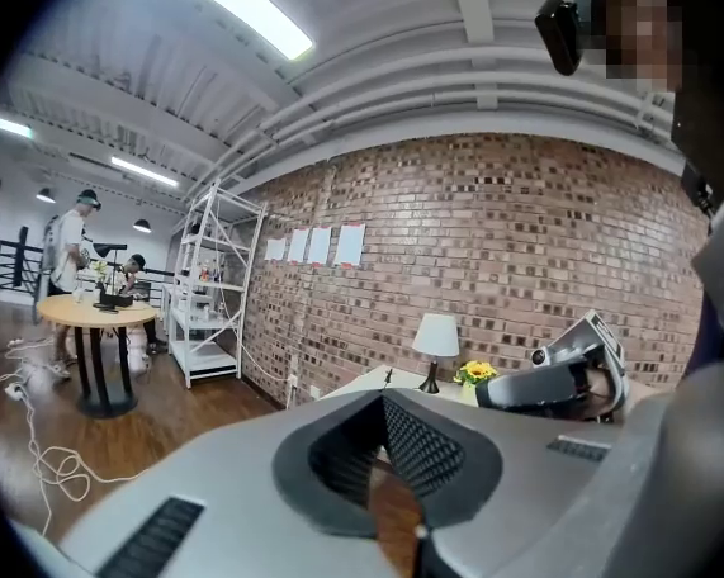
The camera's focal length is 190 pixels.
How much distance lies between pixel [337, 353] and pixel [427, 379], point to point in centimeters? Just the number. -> 64.9
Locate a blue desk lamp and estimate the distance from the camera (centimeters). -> No blue desk lamp visible.
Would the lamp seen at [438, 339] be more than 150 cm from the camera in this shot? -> Nope.
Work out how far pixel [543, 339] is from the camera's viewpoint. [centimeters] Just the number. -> 68.9
